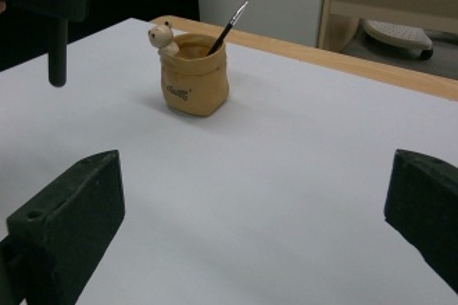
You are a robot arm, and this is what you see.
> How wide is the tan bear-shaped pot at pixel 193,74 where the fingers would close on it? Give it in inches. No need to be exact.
3 in
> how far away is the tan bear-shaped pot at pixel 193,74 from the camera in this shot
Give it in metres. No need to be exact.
0.33 m
